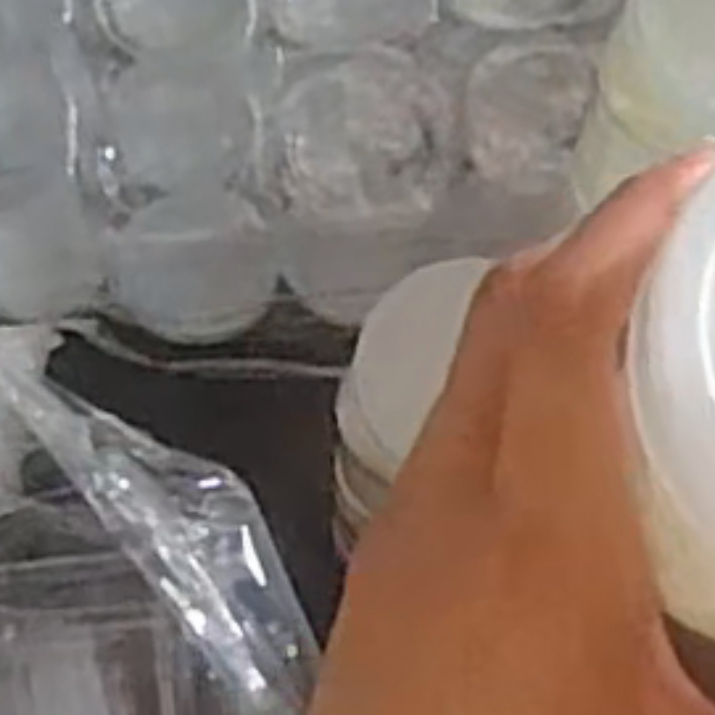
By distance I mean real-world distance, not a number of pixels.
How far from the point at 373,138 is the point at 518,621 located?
54.8cm

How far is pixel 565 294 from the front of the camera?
0.273 meters

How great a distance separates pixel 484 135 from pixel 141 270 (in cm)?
21.3

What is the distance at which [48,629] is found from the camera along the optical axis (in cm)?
64.9

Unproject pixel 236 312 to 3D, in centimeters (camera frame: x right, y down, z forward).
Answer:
(-7.0, -2.6, 89.4)

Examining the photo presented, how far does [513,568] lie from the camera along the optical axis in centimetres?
26.3

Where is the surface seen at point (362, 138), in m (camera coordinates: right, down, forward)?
(0.002, -0.110, 0.788)

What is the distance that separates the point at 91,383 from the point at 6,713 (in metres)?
0.386

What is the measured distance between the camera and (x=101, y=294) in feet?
2.888

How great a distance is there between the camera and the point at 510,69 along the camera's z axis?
816 mm

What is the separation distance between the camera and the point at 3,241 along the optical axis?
868 millimetres

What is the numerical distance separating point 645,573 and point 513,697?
1.21 inches

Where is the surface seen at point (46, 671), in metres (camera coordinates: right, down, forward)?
(-0.130, 0.131, 0.645)

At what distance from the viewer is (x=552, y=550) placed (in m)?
0.263

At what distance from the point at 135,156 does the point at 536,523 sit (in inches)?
27.43

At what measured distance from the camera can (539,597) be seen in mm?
263

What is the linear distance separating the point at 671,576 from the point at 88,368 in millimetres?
746

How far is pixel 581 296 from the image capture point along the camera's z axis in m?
0.273
